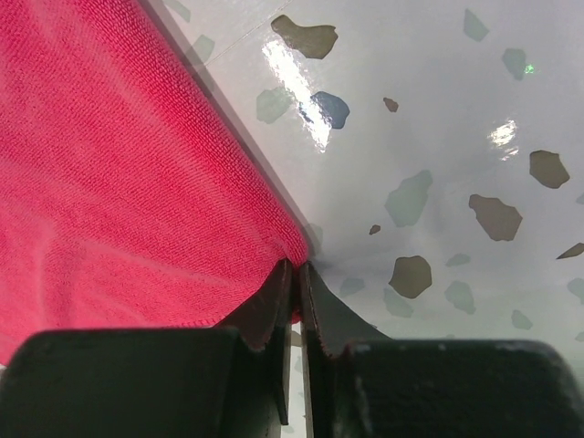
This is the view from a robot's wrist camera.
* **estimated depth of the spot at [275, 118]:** 5 inches.
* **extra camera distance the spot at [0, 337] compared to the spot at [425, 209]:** 4 inches.
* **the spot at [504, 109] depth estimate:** 4 inches.
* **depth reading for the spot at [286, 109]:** 5 inches.
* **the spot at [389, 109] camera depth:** 4 inches.
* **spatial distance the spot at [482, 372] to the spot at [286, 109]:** 4 inches.
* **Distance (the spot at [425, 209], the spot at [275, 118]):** 2 inches.
